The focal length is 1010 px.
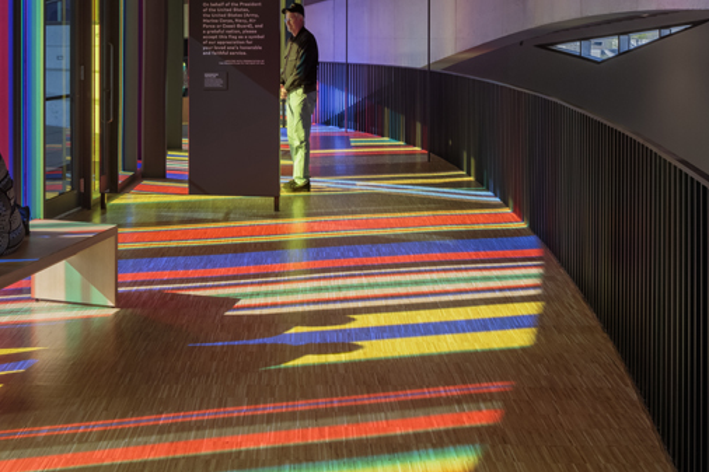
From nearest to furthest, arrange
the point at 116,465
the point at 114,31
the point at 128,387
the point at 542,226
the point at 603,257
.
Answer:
the point at 116,465 → the point at 128,387 → the point at 603,257 → the point at 542,226 → the point at 114,31

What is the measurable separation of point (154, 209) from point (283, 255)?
93.0 inches

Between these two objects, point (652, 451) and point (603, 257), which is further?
point (603, 257)

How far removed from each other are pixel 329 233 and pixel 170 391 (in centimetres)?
382

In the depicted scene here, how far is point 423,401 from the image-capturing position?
4.37 m

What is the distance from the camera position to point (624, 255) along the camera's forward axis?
490 cm

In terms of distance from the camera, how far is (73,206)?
354 inches

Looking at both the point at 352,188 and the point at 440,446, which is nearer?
the point at 440,446

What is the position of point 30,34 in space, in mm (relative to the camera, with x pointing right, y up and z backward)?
(-2625, 1629, -7915)

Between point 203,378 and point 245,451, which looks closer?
point 245,451

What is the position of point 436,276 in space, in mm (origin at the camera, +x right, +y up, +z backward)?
(527, -259, -6655)

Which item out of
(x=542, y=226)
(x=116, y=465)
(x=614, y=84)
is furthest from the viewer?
(x=614, y=84)

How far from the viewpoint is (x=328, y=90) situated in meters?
20.8

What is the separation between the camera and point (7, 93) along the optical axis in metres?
7.30

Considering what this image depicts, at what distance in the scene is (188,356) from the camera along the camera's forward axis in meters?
4.86

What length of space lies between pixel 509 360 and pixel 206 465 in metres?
1.81

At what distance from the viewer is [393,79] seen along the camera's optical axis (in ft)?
53.2

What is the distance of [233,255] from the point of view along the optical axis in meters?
7.15

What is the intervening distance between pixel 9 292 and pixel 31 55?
264cm

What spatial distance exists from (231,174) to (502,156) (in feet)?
8.67

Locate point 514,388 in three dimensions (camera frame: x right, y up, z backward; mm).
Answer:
(696, -662, -4542)

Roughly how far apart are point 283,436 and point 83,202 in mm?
5752

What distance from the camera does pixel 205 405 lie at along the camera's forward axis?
4.24 m
